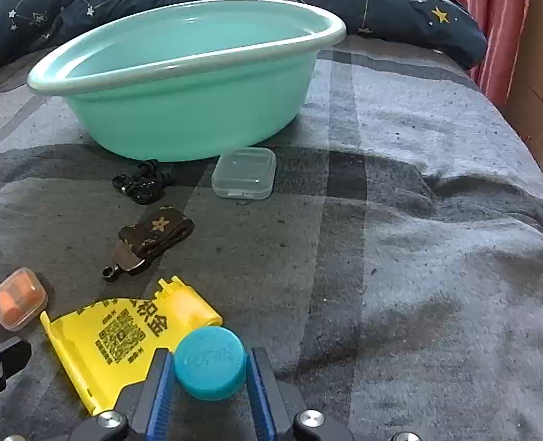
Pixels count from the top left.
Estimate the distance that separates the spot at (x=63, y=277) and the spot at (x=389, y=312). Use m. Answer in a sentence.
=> A straight line from the spot at (x=63, y=277) to the spot at (x=389, y=312) would be 0.187 metres long.
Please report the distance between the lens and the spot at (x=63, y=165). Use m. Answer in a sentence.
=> The distance from the camera to the spot at (x=63, y=165) is 0.243 metres.
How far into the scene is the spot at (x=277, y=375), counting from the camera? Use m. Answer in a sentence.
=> The range from the camera to the spot at (x=277, y=375) is 0.133 metres.
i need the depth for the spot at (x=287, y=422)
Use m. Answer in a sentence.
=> The spot at (x=287, y=422) lies at roughly 0.073 metres from the camera.
